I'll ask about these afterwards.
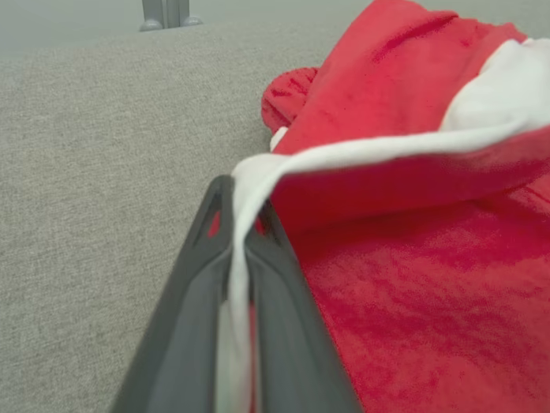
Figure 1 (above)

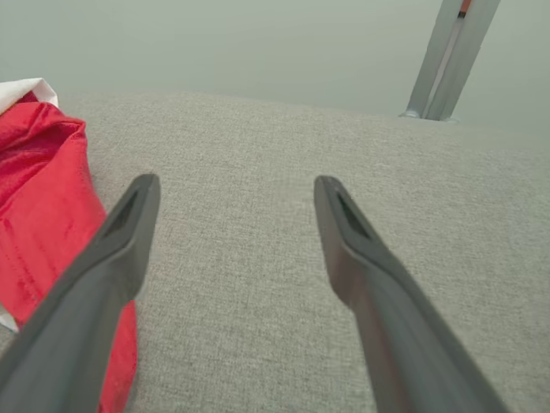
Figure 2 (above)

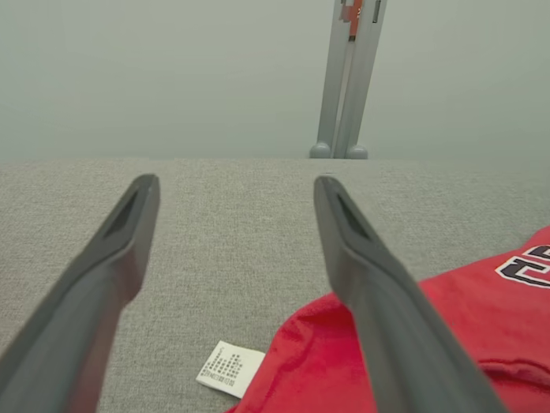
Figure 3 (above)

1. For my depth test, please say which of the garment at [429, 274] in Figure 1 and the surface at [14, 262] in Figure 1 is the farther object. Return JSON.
{"answer": "surface at [14, 262] in Figure 1"}
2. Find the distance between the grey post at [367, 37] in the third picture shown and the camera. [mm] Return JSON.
{"answer_mm": 642}
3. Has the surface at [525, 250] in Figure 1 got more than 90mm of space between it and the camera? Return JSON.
{"answer": true}
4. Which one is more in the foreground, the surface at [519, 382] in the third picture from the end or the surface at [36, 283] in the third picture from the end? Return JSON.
{"answer": "surface at [519, 382] in the third picture from the end"}
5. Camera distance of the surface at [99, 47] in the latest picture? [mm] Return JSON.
{"answer_mm": 606}
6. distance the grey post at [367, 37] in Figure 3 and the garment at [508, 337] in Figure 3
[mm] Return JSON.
{"answer_mm": 547}
